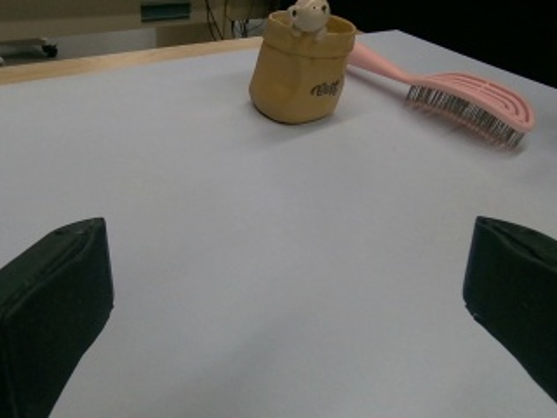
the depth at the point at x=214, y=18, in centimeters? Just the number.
155.8
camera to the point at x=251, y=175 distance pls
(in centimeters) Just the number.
27.0
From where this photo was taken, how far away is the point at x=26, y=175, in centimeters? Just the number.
23.0
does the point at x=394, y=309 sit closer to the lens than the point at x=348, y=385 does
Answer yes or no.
no
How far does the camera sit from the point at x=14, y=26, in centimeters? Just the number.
111.6
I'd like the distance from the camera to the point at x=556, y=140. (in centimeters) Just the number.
40.4
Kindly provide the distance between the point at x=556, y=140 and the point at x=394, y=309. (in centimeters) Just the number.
32.4
